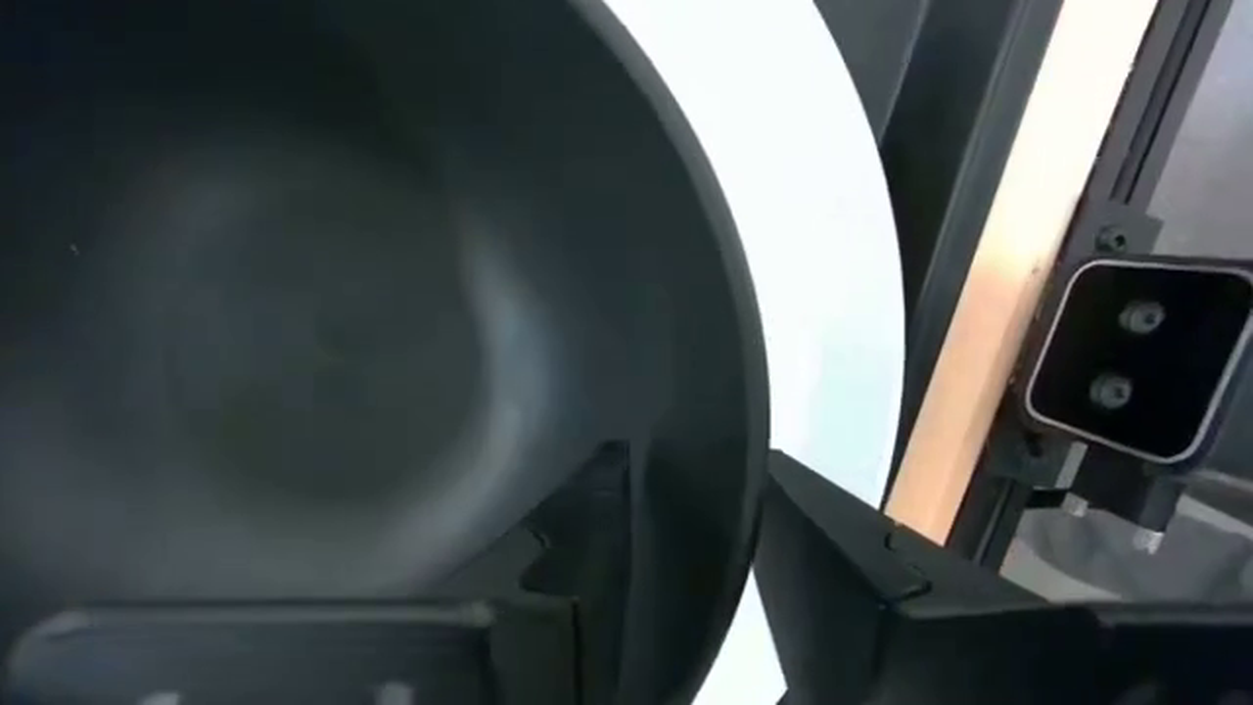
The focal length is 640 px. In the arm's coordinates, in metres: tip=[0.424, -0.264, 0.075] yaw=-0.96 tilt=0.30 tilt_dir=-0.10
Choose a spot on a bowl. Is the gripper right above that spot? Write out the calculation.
Bowl: at (296, 333)
Going straight down, the gripper lands at: (690, 469)
Error right in the image ≈ -0.075 m
Error up in the image ≈ 0.022 m
Image right, in the arm's axes = (cos(yaw), sin(yaw)) = (cos(-0.96), sin(-0.96)) = (0.574, -0.819)
Image up, in the arm's axes = (-sin(yaw), cos(yaw)) = (0.819, 0.574)
Move = error right * image right + error up * image up = -0.075 * (0.574, -0.819) + 0.022 * (0.819, 0.574) = (-0.025, 0.074) m
New position = tip + move = (0.424, -0.264) + (-0.025, 0.074) = (0.399, -0.190) m
Distance to move = sqrt((-0.025)^2 + 0.074^2) = 0.078 m
Lined up (within 0.02 m)? 0.078 >= 0.02, so no
